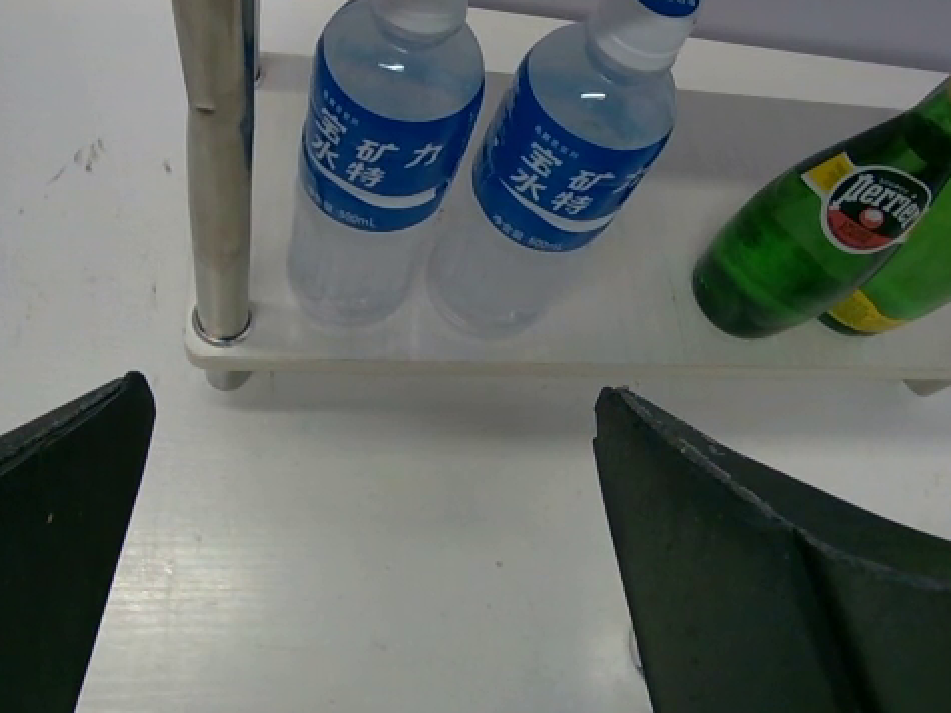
- I need to center on the green bottles seen at (825, 213). Shift left or right?
- right
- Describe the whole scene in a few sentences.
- A pale shelf with a shiny metal post holds two clear plastic bottles with blue labels on the left and two green bottles on the right. Below the shelf is a plain white surface with a few scuff marks. Two dark gripper fingers reach in from the lower left and lower right.
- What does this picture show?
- It shows a gripper's view of a light-coloured shelf holding clear bottles with blue labels and green bottles.
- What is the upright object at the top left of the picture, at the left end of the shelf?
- A shiny metal post
